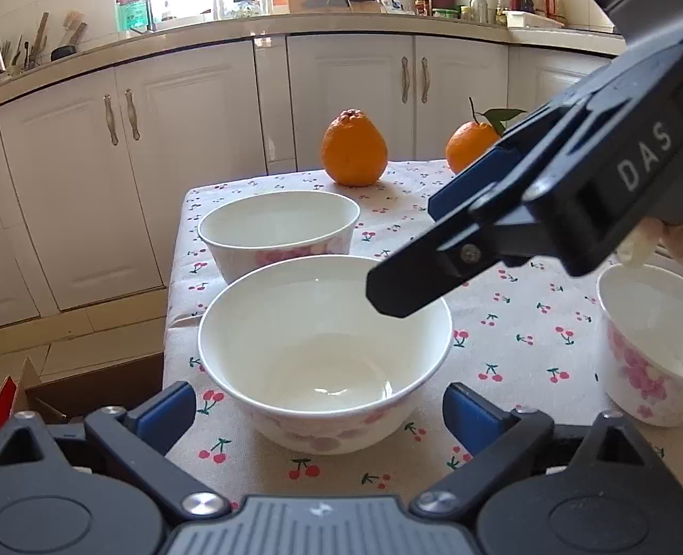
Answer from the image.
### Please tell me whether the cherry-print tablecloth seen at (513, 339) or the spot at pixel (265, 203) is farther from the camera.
The spot at pixel (265, 203).

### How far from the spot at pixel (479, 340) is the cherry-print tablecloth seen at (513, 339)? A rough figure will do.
Approximately 1 inch.

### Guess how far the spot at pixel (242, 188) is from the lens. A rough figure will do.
Approximately 19 inches.

